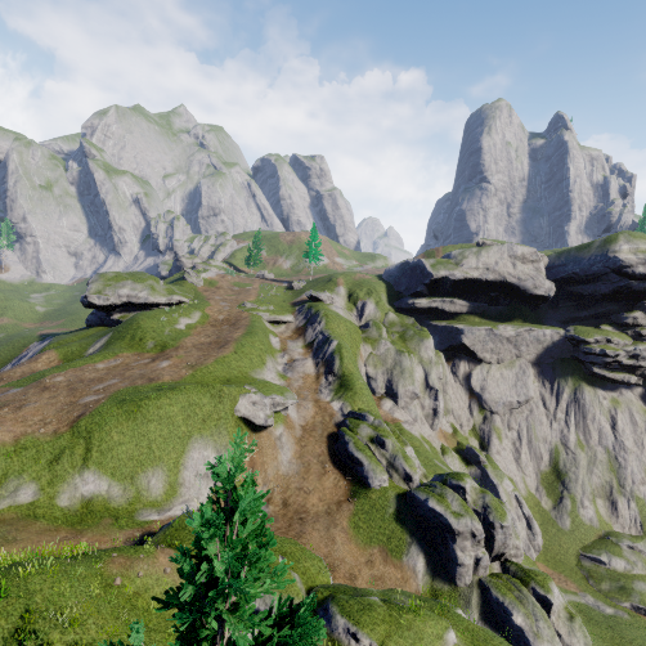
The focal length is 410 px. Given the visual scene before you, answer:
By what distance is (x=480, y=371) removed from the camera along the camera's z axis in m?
62.1

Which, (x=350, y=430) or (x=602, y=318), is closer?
(x=350, y=430)

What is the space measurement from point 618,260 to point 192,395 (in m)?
61.7

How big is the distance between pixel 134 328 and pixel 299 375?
19.3 meters

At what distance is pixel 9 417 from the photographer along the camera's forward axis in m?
31.0

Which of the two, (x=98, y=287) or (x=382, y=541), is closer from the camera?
(x=382, y=541)

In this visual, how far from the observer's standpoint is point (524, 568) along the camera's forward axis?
28341 millimetres

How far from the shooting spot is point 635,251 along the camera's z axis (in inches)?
2339

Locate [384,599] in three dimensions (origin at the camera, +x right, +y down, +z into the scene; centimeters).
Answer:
(276, 1225, 1890)

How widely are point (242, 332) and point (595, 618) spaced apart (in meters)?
46.1

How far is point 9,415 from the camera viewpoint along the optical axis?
31.3m

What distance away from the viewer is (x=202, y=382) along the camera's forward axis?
1473 inches

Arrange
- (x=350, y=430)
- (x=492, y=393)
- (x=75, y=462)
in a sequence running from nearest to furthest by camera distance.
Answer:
(x=75, y=462), (x=350, y=430), (x=492, y=393)

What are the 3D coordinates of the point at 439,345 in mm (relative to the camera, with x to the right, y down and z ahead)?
(18809, 3557, 65876)

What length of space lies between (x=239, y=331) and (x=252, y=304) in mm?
9857

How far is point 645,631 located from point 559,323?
4241 centimetres

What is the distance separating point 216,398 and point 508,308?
52.5 metres

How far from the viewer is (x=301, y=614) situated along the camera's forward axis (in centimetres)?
728

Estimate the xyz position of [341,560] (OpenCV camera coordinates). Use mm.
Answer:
(1315, 16003, 28670)

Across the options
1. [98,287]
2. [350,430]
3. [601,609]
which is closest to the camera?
[350,430]

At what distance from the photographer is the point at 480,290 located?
65637 mm

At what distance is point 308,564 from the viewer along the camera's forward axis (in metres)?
21.4

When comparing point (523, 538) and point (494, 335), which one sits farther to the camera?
point (494, 335)
